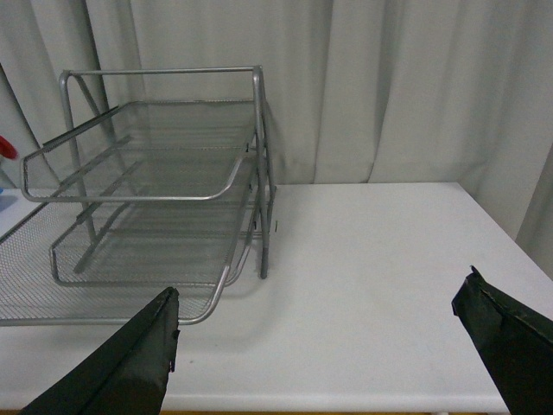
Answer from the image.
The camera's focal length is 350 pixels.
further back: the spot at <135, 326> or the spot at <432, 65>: spot at <432, 65>
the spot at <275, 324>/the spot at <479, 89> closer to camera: spot at <275, 324>
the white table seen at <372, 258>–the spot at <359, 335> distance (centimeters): 14.6
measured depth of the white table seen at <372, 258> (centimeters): 51.6
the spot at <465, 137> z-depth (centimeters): 64.1
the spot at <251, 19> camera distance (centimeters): 54.3
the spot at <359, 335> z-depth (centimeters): 39.8
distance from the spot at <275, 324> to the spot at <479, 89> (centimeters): 52.7
